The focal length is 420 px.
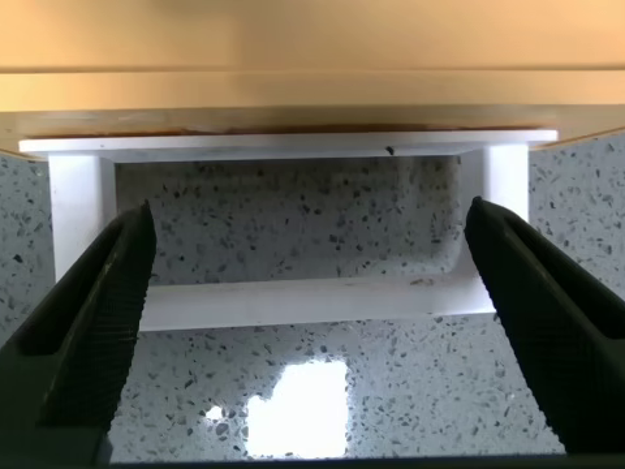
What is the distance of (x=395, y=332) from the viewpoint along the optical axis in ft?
0.58

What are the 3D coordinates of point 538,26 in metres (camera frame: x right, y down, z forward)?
(0.053, -0.049, 0.102)

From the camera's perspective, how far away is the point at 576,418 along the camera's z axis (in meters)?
0.08

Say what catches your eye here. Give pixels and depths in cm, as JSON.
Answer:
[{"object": "white loop handle", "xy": [285, 300], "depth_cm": 12.8}]

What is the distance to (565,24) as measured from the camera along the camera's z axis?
0.10m

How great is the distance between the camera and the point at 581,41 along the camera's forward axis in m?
0.10

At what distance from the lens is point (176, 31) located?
0.289 ft

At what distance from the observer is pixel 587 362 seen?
0.248ft

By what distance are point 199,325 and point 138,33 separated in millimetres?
80

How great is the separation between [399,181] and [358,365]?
77mm

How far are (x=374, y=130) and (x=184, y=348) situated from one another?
0.364 ft

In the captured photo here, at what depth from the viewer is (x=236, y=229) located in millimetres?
165

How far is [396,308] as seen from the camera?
0.13 metres

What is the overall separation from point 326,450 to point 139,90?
0.15m

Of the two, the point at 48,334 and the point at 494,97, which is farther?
the point at 494,97

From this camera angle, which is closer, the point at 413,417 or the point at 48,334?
the point at 48,334

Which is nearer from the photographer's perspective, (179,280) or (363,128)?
(363,128)

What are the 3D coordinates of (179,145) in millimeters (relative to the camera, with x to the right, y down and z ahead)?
(-35, -24, 109)
